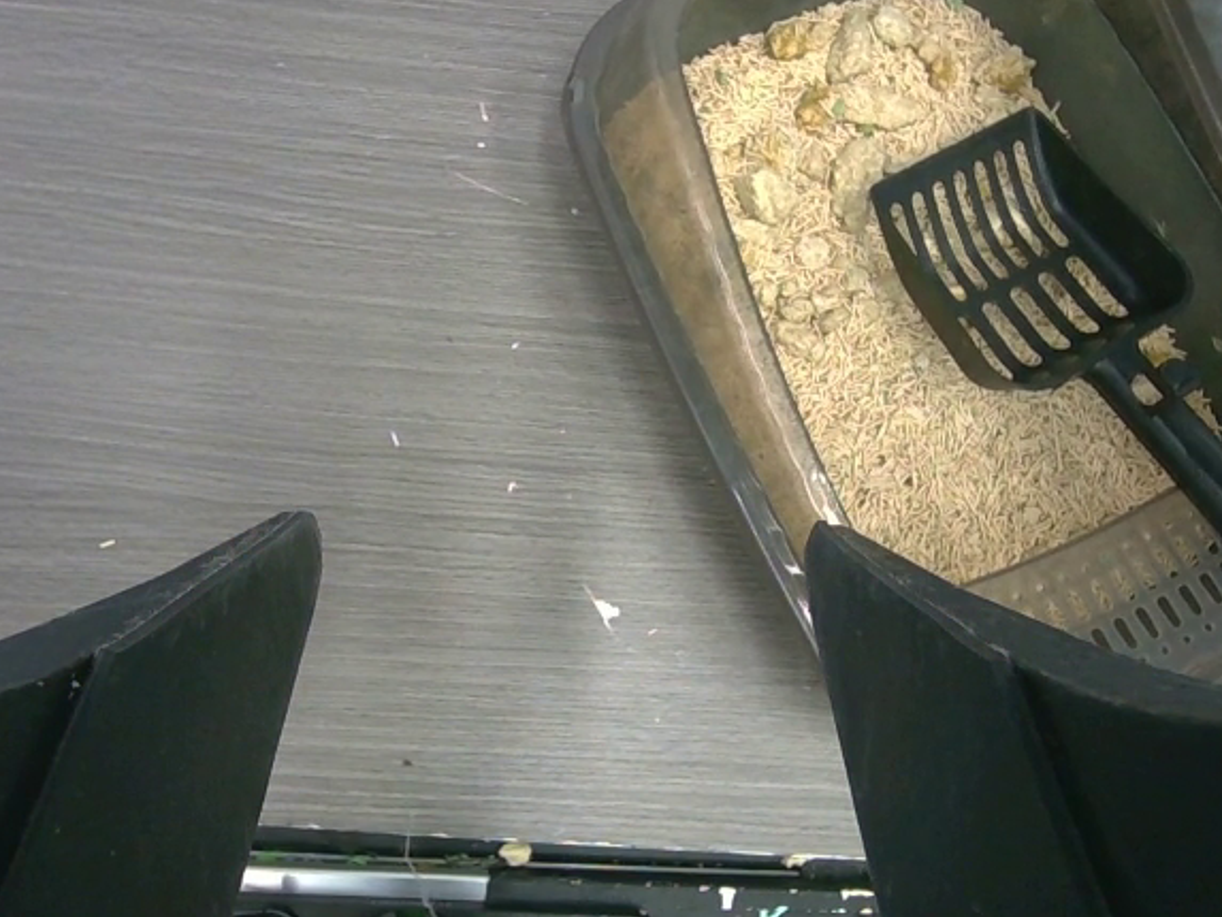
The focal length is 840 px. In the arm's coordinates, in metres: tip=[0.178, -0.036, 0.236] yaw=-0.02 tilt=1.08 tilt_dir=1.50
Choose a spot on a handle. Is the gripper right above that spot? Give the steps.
Handle: at (1176, 436)
Going straight down, the gripper lands at: (517, 573)
Gap right in the picture ≈ 0.253 m
Gap up in the picture ≈ 0.053 m
Picture right, in the arm's axes = (cos(yaw), sin(yaw)) = (cos(-0.02), sin(-0.02)) = (1.000, -0.020)
Picture up, in the arm's axes = (-sin(yaw), cos(yaw)) = (0.020, 1.000)
Move = gap right × picture right + gap up × picture up = 0.253 × (1.000, -0.020) + 0.053 × (0.020, 1.000) = (0.254, 0.048) m
Target = tip + move = (0.178, -0.036) + (0.254, 0.048) = (0.432, 0.012) m
Distance to move = √(0.254² + 0.048²) = 0.258 m
Lined up (within 0.02 m)? 0.258 ≥ 0.02, so no
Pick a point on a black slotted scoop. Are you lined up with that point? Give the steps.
Black slotted scoop: at (1037, 276)
Going straight down, the gripper lands at: (517, 573)
Gap right in the picture ≈ 0.231 m
Gap up in the picture ≈ 0.135 m
Picture right, in the arm's axes = (cos(yaw), sin(yaw)) = (cos(-0.02), sin(-0.02)) = (1.000, -0.020)
Picture up, in the arm's axes = (-sin(yaw), cos(yaw)) = (0.020, 1.000)
Move = gap right × picture right + gap up × picture up = 0.231 × (1.000, -0.020) + 0.135 × (0.020, 1.000) = (0.234, 0.130) m
Target = tip + move = (0.178, -0.036) + (0.234, 0.130) = (0.412, 0.094) m
Distance to move = √(0.234² + 0.130²) = 0.268 m
Lined up (within 0.02 m)? 0.268 ≥ 0.02, so no
